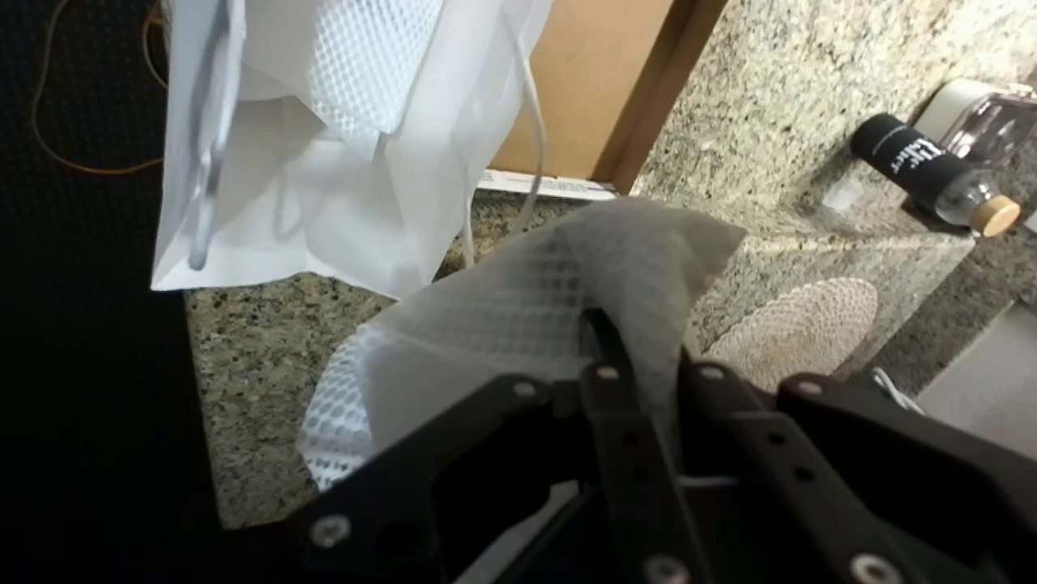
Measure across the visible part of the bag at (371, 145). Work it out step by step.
Actual size ≈ 16.0 cm
Opposite edges: (164, 139), (497, 150)
Apparent size = √((497 - 164)² + (150 - 139)²) = 333 px
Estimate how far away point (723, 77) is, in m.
0.723
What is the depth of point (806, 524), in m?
0.076
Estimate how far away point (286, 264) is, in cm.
32.8
